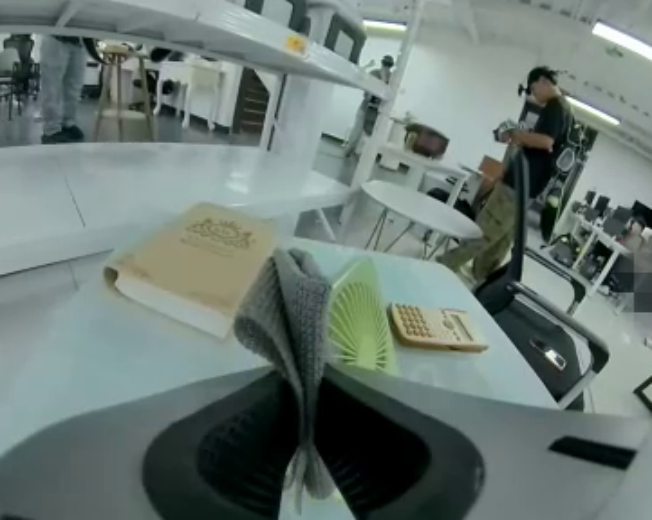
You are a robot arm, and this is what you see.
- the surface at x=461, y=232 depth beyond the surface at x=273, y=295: 78.6 centimeters.
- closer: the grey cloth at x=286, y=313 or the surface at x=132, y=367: The grey cloth at x=286, y=313.
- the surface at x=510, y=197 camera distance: 164.2 centimeters.
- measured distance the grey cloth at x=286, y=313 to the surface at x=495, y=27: 485.6 centimeters.
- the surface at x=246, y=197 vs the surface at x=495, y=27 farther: The surface at x=495, y=27.
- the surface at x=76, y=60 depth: 130.2 centimeters.
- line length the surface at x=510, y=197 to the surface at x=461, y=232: 113.4 centimeters.
